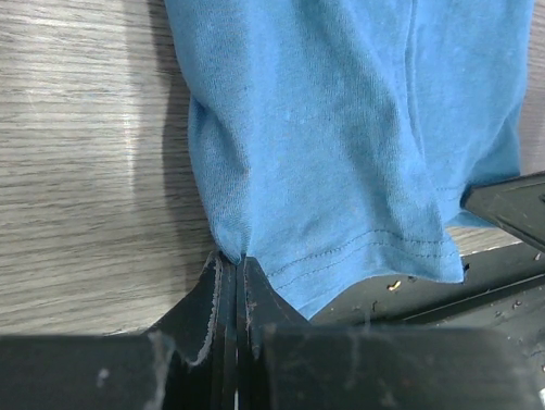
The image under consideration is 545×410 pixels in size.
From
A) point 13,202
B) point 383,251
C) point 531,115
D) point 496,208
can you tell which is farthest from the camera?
point 531,115

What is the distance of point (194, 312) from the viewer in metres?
0.091

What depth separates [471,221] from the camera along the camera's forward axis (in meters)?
0.243

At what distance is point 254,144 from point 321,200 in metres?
0.046

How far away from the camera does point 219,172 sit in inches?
5.47

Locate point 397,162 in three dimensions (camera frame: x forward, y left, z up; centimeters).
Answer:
(17.9, -5.1, 1.7)

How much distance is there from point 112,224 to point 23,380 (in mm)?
117

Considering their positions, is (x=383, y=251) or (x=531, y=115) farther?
(x=531, y=115)

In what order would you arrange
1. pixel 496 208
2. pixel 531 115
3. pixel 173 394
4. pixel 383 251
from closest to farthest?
pixel 173 394 < pixel 383 251 < pixel 496 208 < pixel 531 115

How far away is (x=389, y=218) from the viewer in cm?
19.0

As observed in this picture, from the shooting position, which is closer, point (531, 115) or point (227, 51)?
point (227, 51)

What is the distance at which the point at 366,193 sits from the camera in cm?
18.7

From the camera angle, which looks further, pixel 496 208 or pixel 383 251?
pixel 496 208

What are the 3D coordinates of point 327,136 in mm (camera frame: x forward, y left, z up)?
(174, -22, 27)

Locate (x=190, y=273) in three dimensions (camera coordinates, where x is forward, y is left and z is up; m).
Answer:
(0.163, 0.032, -0.027)

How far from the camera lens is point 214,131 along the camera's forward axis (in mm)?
139

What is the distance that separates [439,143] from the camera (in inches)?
8.62

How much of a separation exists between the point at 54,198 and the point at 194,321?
0.072m

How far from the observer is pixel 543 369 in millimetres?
375

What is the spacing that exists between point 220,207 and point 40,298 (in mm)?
66

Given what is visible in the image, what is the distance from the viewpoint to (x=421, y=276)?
204 mm

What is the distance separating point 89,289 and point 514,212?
0.209 metres

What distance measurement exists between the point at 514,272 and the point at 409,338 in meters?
0.348
